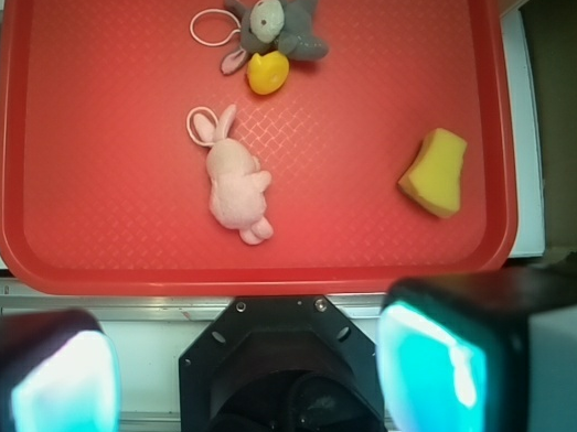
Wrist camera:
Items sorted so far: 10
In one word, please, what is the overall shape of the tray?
Rectangular

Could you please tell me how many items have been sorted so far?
10 items

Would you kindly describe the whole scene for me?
A red tray holds a pink plush bunny, a grey plush animal, a small yellow duck and a yellow sponge-like block. Below the tray is a black mount, with dark gripper parts and bright bluish-green glows at the lower left and right.

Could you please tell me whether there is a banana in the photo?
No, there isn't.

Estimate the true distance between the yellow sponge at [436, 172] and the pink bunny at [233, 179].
15.1 centimeters

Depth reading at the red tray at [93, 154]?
26.7 centimeters

